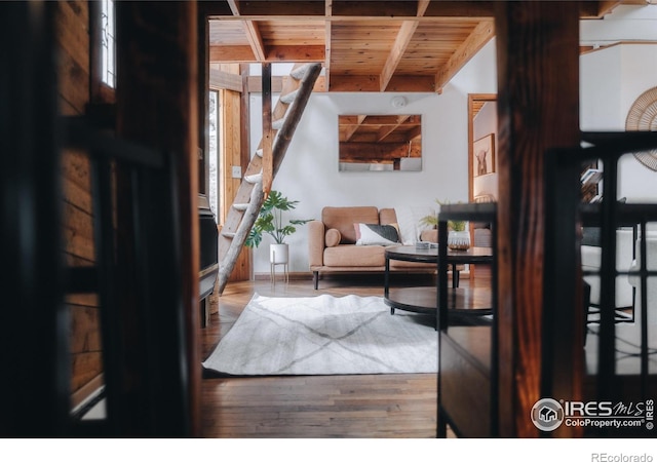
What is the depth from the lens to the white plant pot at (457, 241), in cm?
331.4
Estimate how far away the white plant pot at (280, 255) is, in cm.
467.6
